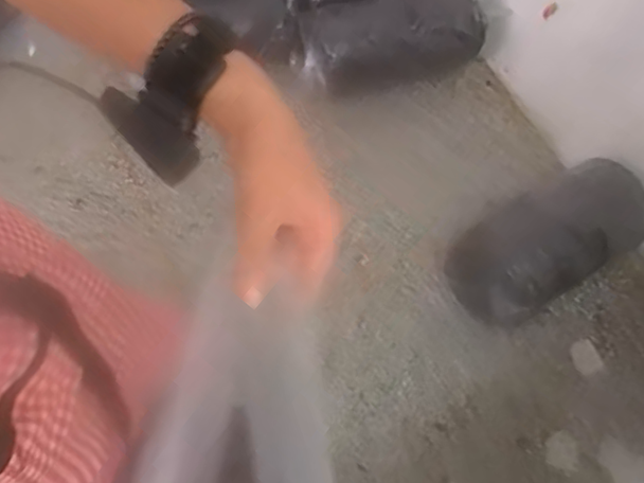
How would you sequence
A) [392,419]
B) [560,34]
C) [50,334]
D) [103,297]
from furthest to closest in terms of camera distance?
1. [560,34]
2. [392,419]
3. [103,297]
4. [50,334]

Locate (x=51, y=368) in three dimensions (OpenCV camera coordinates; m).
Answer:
(-0.166, 0.077, 0.390)

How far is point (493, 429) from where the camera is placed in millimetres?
1308

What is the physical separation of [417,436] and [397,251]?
38.5 centimetres

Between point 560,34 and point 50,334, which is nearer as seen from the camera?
point 50,334

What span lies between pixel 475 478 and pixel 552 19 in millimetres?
981

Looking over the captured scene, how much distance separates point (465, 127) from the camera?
63.23 inches

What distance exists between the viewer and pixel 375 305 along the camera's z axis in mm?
1397

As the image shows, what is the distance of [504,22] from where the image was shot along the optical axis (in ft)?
5.23

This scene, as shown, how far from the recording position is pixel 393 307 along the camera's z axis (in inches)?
54.86

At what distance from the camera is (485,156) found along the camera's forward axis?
1586mm

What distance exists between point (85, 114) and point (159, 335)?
1.04 metres

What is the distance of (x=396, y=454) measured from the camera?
49.58 inches

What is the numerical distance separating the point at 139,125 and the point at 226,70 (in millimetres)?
72

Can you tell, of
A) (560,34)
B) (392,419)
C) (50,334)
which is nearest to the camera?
(50,334)

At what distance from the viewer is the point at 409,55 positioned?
1.55 metres

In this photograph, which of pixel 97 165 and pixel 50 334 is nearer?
pixel 50 334

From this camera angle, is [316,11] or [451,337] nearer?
[451,337]

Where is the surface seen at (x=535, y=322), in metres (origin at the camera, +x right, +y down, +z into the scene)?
(0.444, 0.167, 1.409)

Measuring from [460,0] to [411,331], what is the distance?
2.612 ft

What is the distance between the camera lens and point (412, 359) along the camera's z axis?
4.402ft

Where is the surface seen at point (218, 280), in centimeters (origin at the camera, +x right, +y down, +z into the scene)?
(-23.0, 8.3, 141.7)

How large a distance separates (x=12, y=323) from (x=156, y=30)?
7.44 inches
